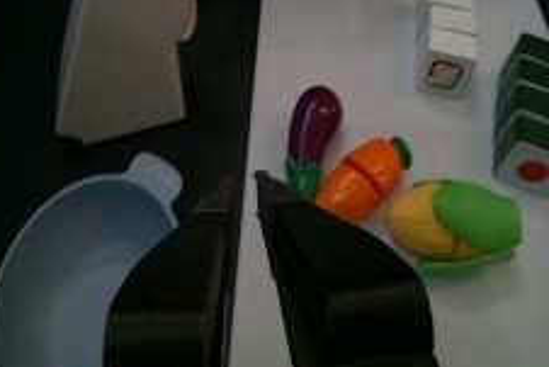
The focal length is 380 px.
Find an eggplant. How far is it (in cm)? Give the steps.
Position in the image: (317, 115)
Endpoints: (289, 133), (326, 145)
Span in pixels = sqrt((326 - 289)^2 + (145 - 133)^2) = 39 px
Real span: about 2.8 cm
Distance from the camera = focal length * real span / span in pixels = 380 * 2.8 / 39 = 27.3 cm
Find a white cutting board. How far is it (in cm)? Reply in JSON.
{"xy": [317, 25], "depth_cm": 35.7}
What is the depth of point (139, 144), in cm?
31.2
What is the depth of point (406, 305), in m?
0.07
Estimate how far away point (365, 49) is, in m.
0.34
